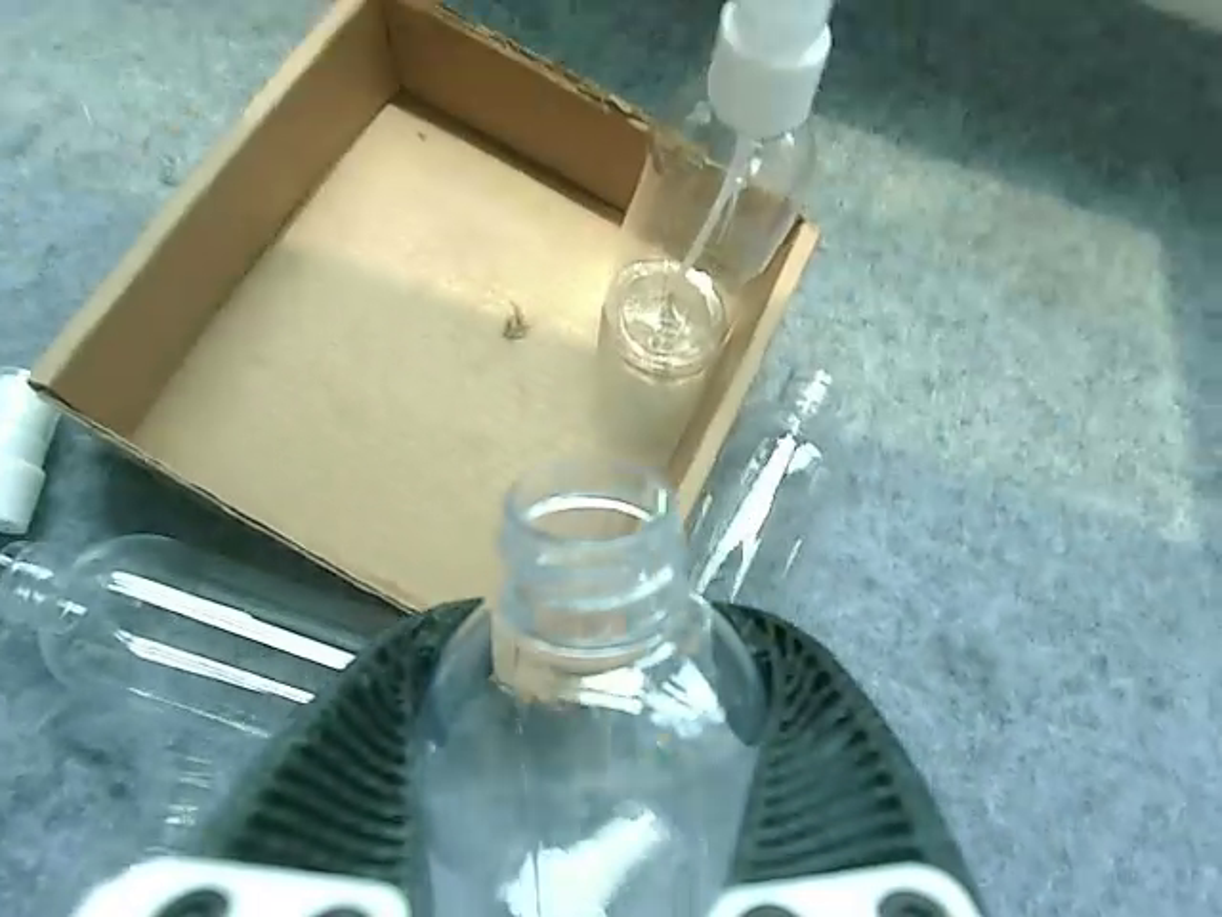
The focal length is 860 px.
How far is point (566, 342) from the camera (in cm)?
27.4
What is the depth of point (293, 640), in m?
0.235
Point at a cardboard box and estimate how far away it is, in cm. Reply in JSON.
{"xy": [302, 344], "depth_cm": 25.9}
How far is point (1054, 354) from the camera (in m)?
0.307
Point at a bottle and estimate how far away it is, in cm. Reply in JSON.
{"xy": [163, 621], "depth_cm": 23.1}
